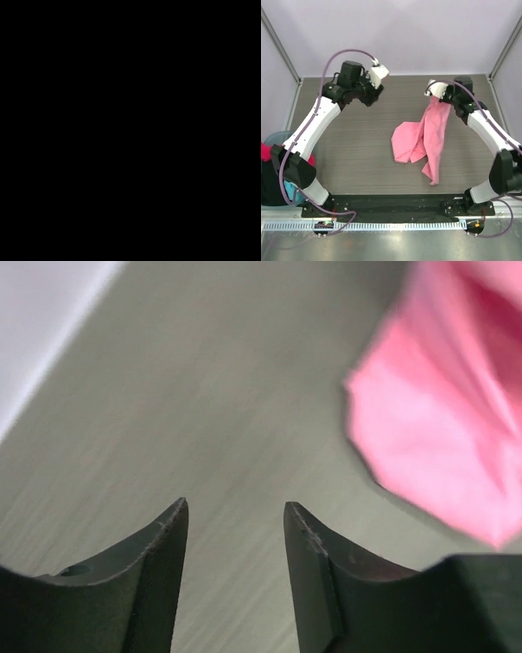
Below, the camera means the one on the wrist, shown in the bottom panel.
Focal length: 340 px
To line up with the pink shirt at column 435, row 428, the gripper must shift right.
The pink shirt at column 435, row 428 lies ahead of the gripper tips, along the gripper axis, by 185 millimeters.
